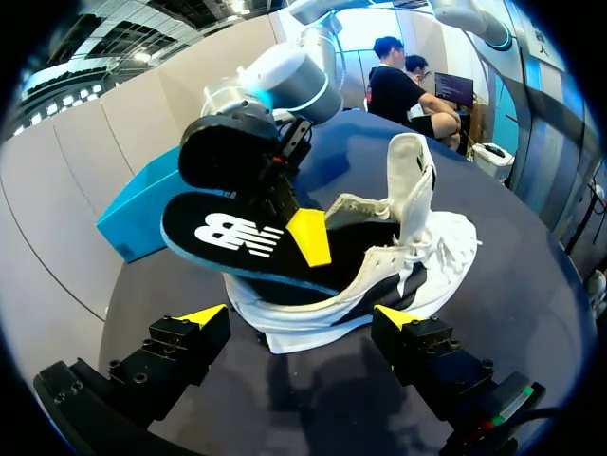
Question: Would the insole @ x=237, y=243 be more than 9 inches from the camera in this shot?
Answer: No.

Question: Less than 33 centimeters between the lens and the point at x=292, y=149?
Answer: Yes.

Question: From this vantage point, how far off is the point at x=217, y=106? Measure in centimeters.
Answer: 20.0 centimeters.

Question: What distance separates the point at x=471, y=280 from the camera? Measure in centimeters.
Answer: 18.6 centimeters.

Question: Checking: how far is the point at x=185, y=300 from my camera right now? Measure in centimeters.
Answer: 26.5 centimeters.

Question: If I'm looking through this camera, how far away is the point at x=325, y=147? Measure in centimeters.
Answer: 55.2 centimeters.

